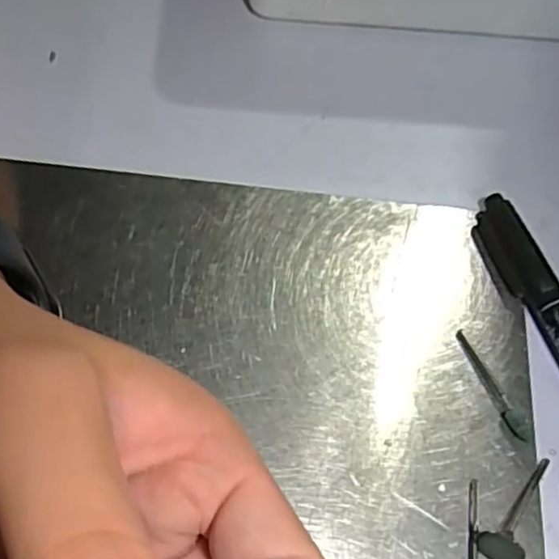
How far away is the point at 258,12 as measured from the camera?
31.0cm

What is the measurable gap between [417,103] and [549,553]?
188mm

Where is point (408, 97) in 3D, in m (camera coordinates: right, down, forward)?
(0.052, -0.072, 0.292)

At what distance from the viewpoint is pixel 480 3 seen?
0.301 metres

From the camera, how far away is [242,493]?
127 mm

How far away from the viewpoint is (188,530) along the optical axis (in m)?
0.129

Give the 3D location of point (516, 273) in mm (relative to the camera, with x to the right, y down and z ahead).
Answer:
(86, 1, 246)

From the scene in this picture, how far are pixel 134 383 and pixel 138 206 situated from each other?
133 mm

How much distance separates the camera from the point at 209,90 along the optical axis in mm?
284

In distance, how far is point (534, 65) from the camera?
1.013 feet

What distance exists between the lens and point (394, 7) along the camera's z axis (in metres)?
0.301

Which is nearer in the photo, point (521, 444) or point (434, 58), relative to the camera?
point (521, 444)

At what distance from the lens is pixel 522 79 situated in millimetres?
302

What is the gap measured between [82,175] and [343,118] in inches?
4.37

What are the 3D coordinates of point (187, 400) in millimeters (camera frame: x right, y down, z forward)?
(-21, 28, 138)

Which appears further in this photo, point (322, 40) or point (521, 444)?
point (322, 40)

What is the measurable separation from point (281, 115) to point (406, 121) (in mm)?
52

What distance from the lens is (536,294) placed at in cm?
23.7

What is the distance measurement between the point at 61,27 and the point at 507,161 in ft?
0.669
